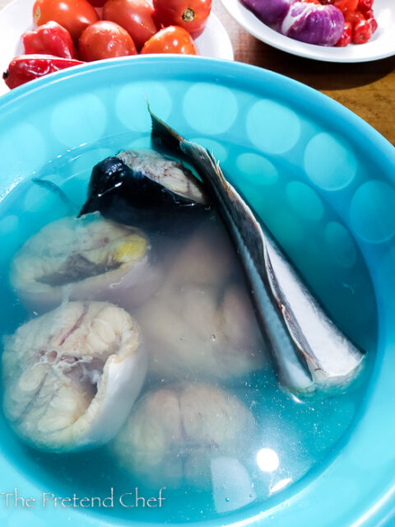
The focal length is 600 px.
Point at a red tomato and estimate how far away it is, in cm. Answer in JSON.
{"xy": [104, 42], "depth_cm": 58.1}
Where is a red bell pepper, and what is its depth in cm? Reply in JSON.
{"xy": [49, 41], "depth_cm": 57.9}
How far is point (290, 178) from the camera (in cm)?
49.2
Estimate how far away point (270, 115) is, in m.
0.480
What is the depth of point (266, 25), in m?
0.620
